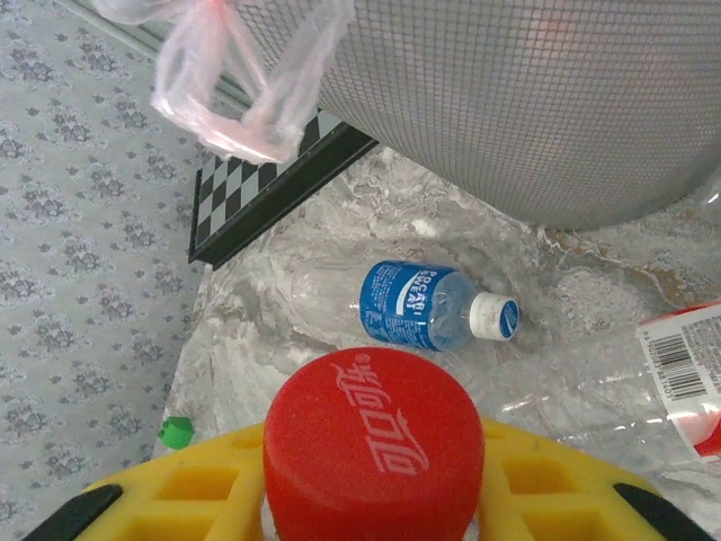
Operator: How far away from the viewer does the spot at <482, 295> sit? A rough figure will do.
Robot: 29 centimeters
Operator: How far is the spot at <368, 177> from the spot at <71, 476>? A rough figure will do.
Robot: 60 centimeters
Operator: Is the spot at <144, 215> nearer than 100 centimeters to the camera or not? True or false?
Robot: true
